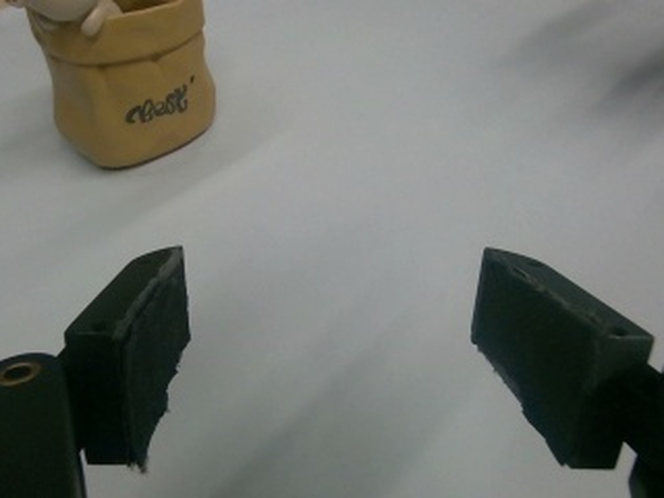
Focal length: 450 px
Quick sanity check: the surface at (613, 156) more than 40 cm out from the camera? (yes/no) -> no
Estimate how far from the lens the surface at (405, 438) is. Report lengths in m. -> roughly 0.172 m
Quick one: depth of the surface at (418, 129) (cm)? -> roughly 28.0 cm
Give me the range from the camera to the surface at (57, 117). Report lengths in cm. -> roughly 21.2 cm
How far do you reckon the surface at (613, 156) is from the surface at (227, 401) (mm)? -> roughly 265 mm
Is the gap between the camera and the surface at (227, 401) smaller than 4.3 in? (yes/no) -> no
